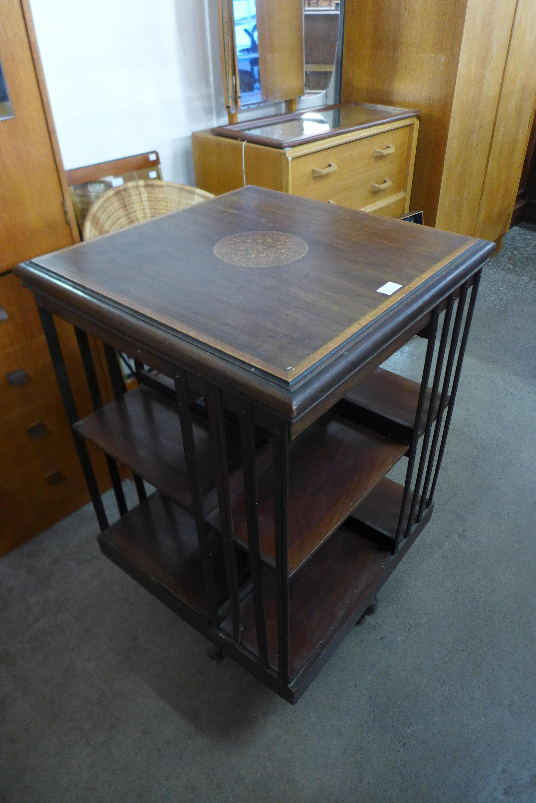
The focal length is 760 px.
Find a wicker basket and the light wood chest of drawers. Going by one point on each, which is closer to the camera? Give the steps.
Wicker basket: pixel (138, 205), depth ≈ 193.4 cm
Light wood chest of drawers: pixel (317, 167), depth ≈ 230.0 cm
Depths: 193.4 < 230.0
Closer: wicker basket
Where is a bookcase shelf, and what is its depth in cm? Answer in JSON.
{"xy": [316, 486], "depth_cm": 148.1}
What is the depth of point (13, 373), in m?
1.826
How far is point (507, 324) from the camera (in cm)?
302.8
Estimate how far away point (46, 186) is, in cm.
171.6
